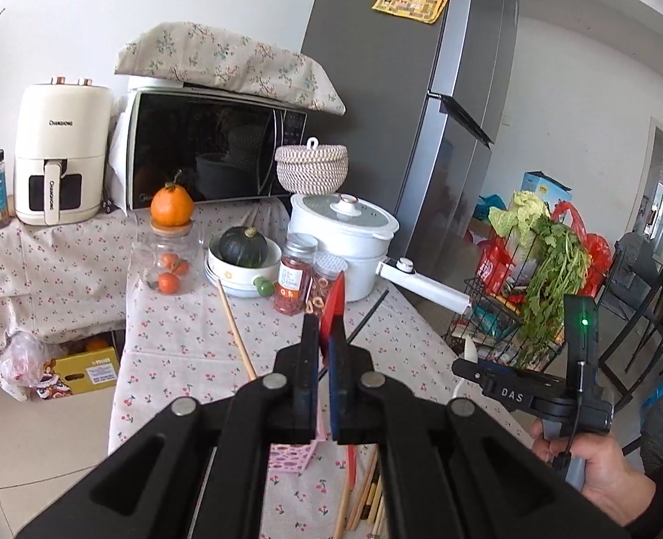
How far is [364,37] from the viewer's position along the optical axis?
69.6 centimetres

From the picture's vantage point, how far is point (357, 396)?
0.267 feet

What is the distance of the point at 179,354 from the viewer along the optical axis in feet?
1.261

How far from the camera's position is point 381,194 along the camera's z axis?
818 millimetres

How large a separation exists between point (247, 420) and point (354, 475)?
1.045 ft

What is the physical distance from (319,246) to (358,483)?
1.322 ft

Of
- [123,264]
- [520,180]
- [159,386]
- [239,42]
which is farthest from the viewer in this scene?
[520,180]

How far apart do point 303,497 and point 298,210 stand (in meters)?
0.479

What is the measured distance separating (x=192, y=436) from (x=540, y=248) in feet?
2.013

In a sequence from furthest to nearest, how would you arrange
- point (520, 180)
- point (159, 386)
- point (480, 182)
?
point (520, 180), point (480, 182), point (159, 386)

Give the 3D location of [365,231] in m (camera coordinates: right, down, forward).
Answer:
(0.061, -0.069, 0.523)

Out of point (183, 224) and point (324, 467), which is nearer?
point (324, 467)

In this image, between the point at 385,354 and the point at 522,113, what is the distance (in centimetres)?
297.0

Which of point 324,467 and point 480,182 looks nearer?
point 324,467

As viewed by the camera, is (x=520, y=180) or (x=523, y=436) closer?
(x=523, y=436)

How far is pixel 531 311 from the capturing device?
43.2 cm

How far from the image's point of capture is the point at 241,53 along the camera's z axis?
0.456 meters

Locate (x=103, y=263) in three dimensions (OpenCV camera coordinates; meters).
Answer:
(-0.503, -0.005, 0.500)

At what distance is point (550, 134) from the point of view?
1.994 meters

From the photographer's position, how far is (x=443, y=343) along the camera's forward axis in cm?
57.0

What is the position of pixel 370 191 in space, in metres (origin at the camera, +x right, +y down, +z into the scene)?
(0.115, -0.230, 0.837)

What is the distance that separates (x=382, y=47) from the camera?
26.58 inches

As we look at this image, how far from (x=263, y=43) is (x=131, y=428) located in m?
0.727
